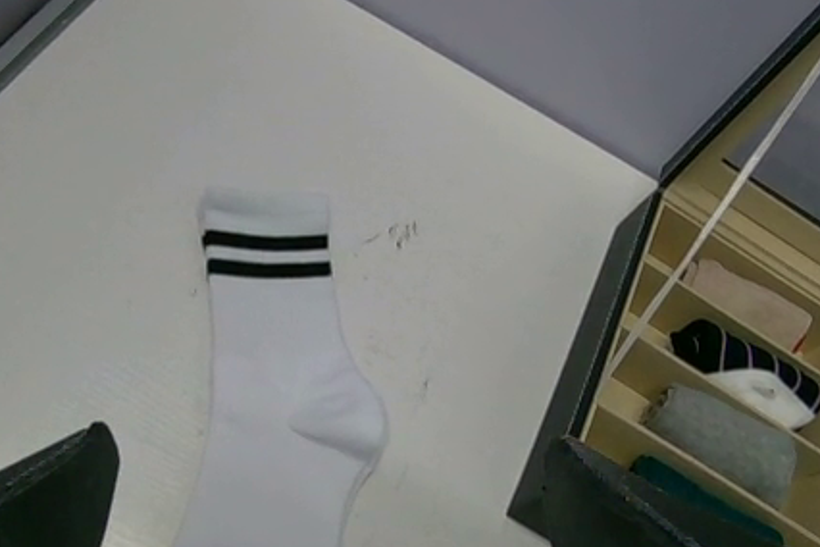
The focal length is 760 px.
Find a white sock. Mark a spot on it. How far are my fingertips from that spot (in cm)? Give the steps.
Where the fingertips would meet: pixel (326, 451), depth ≈ 14.9 cm
White sock: pixel (297, 418), depth ≈ 39.9 cm
Ahead = object depth - fingertip depth = 39.9 - 14.9 = 25.0 cm
Right of the fingertips ≈ -2.5 cm
Down from the fingertips ≈ 1.3 cm
Distance = √(ahead² + right² + down²) = √(25.0² + (-2.5)² + 1.3²) = 25.2 cm
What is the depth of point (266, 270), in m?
0.43
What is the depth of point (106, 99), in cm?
45.3
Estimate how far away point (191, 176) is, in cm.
44.8
